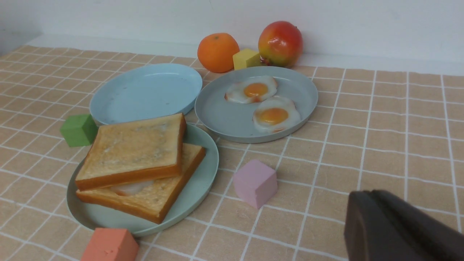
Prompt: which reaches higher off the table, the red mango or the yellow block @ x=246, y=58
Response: It's the red mango.

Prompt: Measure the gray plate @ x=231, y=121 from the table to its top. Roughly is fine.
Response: Its top is 2 centimeters up.

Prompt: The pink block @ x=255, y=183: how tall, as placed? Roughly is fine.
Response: I'd say 3 centimeters.

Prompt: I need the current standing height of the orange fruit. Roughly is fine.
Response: Its top is 6 centimeters up.

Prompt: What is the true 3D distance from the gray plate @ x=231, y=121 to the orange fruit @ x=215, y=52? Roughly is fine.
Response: roughly 15 centimeters

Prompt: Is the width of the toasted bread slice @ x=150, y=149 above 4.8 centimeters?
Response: Yep.

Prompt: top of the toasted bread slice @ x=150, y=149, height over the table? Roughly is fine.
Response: It reaches 5 centimeters.

